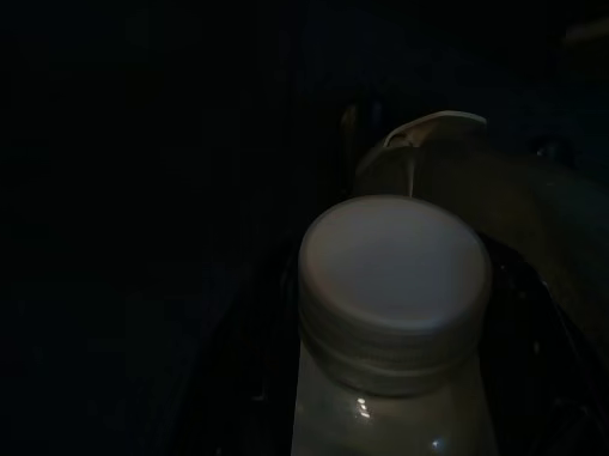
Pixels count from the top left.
(1) How wide is the white cap at (394, 278) where the fingers would close on it? I need it in inches. Use a full sentence.
Solution: A gripper closing on the white cap at (394, 278) needs an opening of about 1.3 inches.
